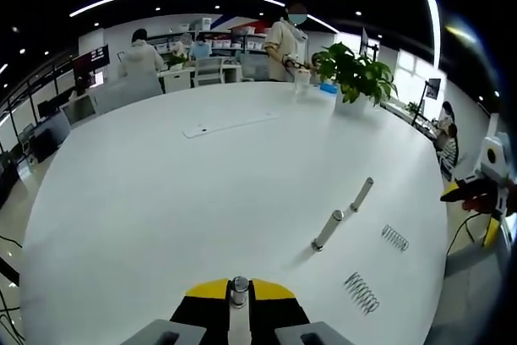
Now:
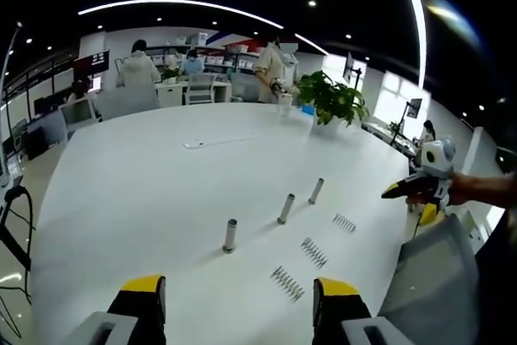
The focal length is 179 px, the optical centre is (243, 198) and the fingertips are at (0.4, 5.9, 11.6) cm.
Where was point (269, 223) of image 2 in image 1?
[302, 250]
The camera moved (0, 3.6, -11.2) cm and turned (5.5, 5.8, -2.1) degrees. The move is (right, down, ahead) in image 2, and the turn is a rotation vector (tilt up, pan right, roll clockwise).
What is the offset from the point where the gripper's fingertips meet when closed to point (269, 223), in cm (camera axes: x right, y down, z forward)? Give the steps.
In image 1: (302, 250)
Lens distortion: small
Corrected for the turn = (302, 250) rotated by (-5.5, -5.8, 2.1) degrees = (282, 269)
Shift in y = 269 - 223 = 46 px
Pixels from centre = 269 - 198 = 71 px
Depth = (focal length * move down - pixels from centre * move ahead) / shift = (179 * 3.6 - 71 * (-11.2)) / 46 = (644.4 - (-795.2)) / 46 = 1439.6 / 46 = 31.3 cm
Right of the camera = (x - centre x) * depth / focal length = (269 - 243) * 31.3 / 179 = 4.5 cm
Down from the camera = (y - centre y) * depth / focal length = (223 - 198) * 31.3 / 179 = 4.4 cm
From the fingertips = (right, down, depth) - fingertips = (4.5, 4.4, 31.3) - (0.4, 5.9, 11.6) = (4.1, -1.5, 19.7) cm
Between the fingers? no
